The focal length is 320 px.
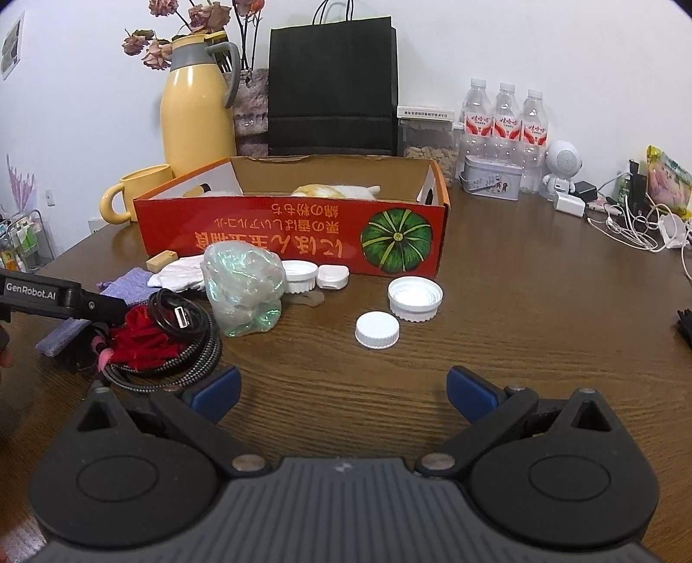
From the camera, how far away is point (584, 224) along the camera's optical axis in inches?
17.44

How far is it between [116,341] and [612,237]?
0.651 m

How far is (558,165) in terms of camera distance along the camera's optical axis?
518 mm

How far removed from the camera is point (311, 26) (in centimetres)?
46.9

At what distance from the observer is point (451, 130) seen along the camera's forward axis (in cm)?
49.3

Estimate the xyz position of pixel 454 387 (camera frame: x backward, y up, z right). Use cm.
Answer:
(-12.6, -4.1, 4.6)

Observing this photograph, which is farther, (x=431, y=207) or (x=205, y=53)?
(x=205, y=53)

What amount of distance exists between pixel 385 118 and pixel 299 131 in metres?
0.174

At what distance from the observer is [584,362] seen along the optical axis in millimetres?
188

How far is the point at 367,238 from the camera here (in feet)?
0.881

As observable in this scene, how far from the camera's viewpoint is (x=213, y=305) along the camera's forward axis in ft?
0.666

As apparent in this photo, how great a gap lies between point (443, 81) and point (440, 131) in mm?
171

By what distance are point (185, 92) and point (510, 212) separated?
581 mm

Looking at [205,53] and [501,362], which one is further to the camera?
[205,53]

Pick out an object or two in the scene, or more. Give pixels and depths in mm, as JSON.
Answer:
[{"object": "tin", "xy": [491, 177], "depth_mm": 513}, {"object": "plush toy", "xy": [333, 189], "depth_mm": 334}]

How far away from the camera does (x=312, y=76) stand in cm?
52.1

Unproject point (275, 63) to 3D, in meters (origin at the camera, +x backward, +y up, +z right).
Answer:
(-0.520, 0.453, -0.140)

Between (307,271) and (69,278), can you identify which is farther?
(69,278)
